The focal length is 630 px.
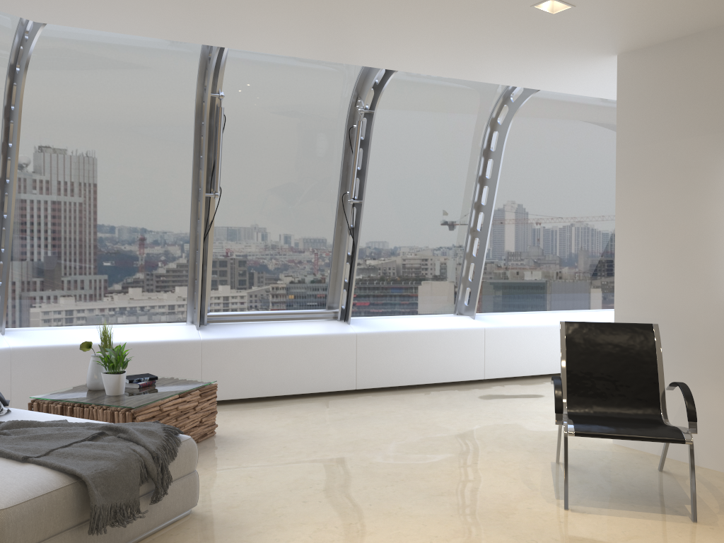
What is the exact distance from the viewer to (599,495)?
3.65 m

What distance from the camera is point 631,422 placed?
3.80 meters

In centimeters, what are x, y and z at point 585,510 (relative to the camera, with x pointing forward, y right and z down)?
(343, 122, 131)

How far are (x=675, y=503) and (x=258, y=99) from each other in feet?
15.0

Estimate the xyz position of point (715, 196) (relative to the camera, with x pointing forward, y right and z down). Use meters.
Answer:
(4.10, 2.31, -0.49)

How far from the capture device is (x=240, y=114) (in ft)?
19.1

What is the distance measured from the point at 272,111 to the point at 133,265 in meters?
1.95

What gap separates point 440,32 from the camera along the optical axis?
4212 mm

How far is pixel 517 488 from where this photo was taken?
3755mm

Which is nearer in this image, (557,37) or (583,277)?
(557,37)

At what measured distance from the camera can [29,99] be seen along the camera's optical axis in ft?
16.9

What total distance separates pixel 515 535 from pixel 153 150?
4358 mm

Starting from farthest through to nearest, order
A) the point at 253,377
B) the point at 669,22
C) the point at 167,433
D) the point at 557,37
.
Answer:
the point at 253,377
the point at 557,37
the point at 669,22
the point at 167,433

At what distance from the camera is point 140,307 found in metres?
6.01

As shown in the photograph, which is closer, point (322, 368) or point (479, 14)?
point (479, 14)

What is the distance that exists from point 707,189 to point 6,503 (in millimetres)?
4289

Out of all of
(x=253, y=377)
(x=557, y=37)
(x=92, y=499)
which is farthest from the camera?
(x=253, y=377)

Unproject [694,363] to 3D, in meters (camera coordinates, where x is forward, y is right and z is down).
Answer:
(4.22, 2.24, 0.62)

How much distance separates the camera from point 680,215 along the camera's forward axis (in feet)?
14.1

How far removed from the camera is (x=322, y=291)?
6674 mm

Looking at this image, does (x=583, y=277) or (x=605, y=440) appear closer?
(x=605, y=440)

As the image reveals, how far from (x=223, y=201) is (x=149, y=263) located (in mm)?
905

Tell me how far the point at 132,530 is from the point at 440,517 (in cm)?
155
